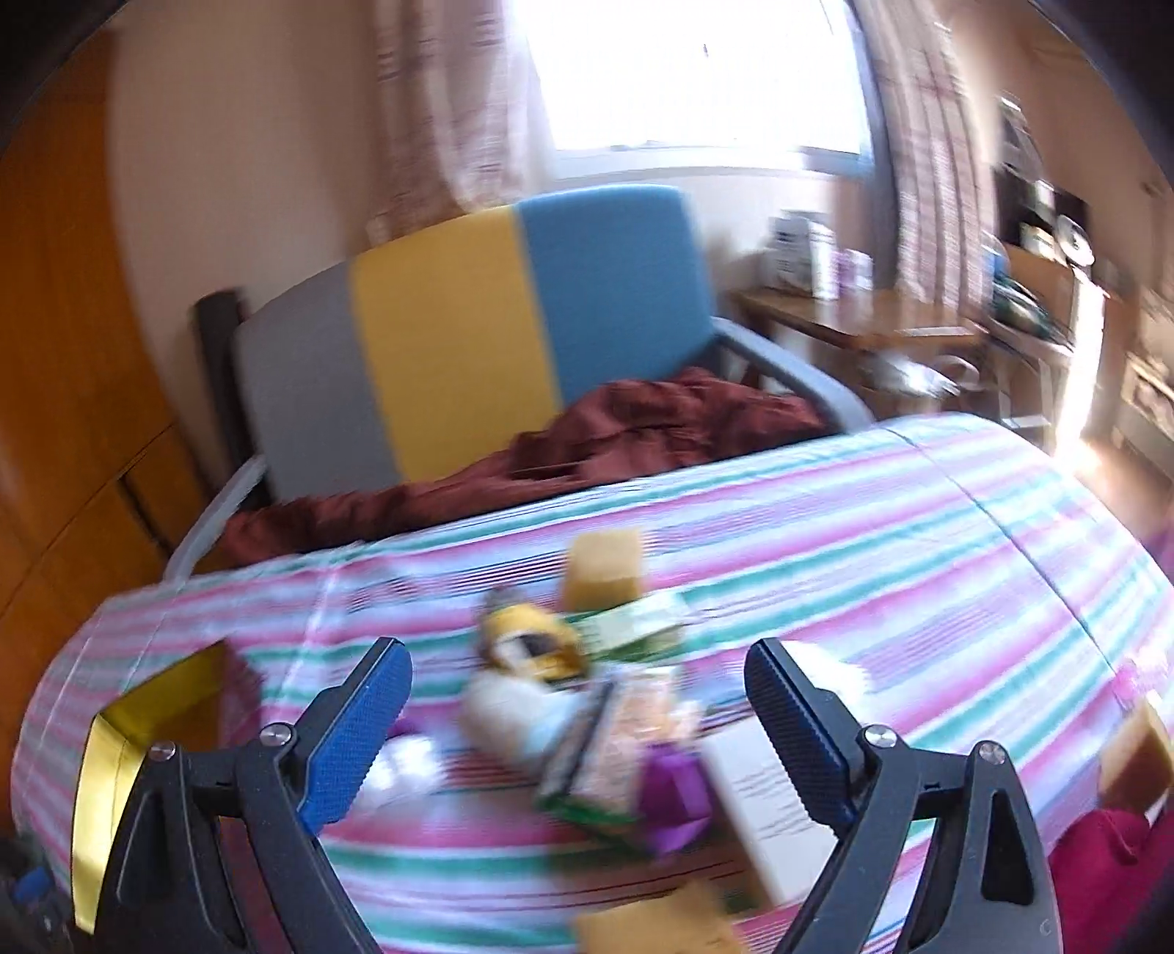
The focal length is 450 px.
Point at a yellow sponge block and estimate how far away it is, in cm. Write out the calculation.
Location: (601, 568)
Edges: (563, 573), (643, 567)
Apparent span = √((643 - 563)² + (573 - 567)²) = 80 px
Actual span ≈ 5.9 cm
Distance from the camera = focal length × actual span / apparent span = 450 × 5.9 / 80 = 33.2 cm
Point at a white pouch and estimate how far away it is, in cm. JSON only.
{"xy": [506, 712], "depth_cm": 23.4}
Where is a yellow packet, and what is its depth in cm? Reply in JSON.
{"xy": [528, 646], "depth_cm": 26.9}
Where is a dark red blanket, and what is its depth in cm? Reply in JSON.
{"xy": [623, 431], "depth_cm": 59.9}
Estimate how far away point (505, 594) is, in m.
0.30
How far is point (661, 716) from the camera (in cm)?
22.0
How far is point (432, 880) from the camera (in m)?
0.18
